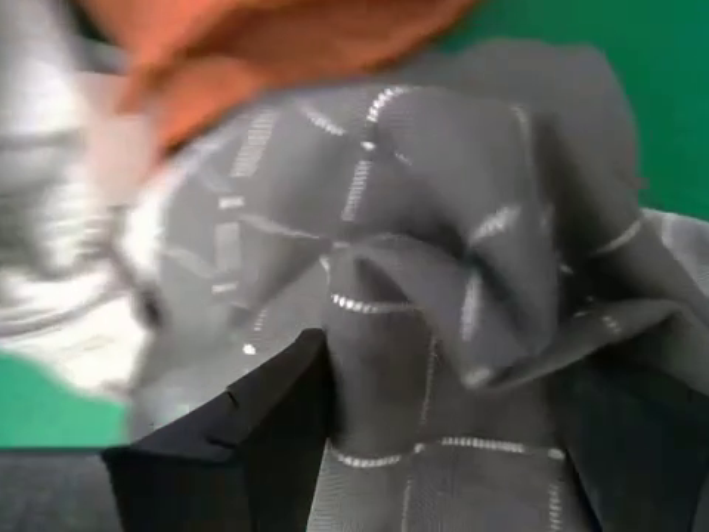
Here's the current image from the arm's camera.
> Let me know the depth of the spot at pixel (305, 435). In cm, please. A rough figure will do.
About 8 cm
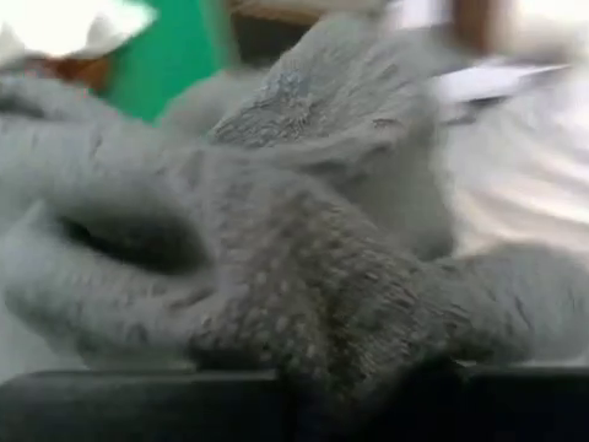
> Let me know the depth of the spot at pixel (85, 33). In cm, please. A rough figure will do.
About 30 cm
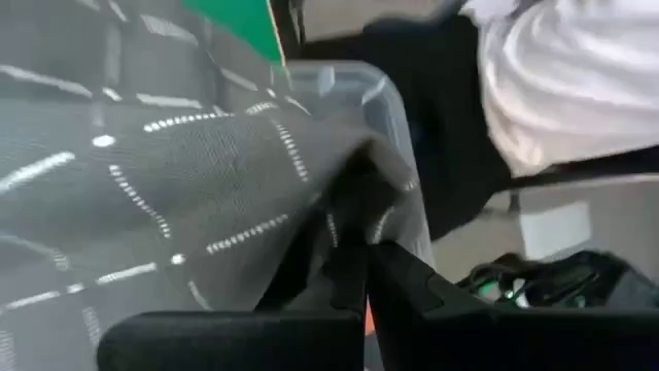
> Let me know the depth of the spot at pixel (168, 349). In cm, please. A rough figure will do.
About 4 cm
